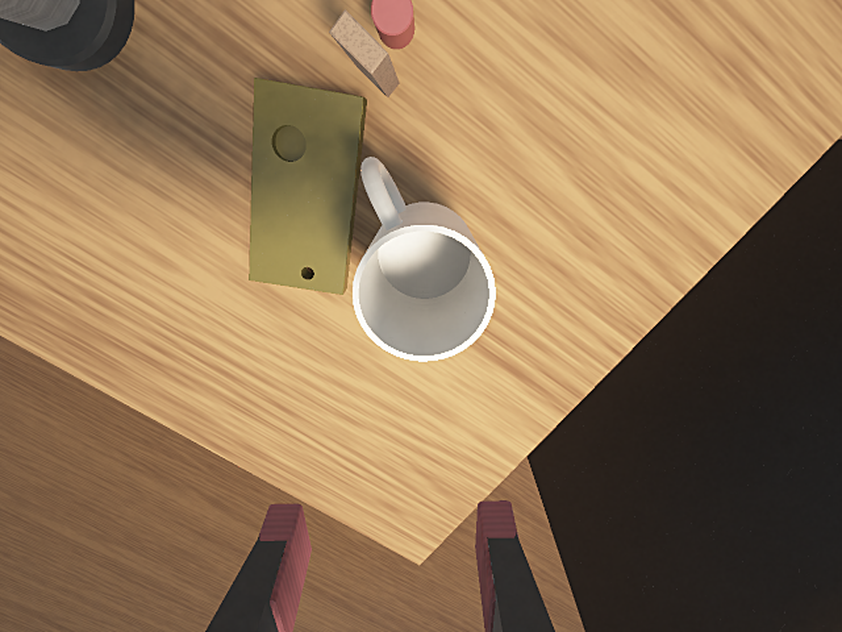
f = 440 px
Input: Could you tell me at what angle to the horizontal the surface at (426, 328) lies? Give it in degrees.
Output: 90
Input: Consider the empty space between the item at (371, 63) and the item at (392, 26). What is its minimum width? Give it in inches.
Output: 0.4
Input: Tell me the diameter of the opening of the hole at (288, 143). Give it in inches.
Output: 0.9
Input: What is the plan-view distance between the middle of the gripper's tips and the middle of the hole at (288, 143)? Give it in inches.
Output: 4.9
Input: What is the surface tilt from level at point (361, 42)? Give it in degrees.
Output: 0
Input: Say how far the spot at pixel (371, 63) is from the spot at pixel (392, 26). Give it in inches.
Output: 2.5
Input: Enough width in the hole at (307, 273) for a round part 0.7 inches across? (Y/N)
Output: N.
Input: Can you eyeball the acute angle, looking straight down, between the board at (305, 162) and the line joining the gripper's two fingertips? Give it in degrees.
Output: 80
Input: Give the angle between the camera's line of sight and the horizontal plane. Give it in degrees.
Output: 70
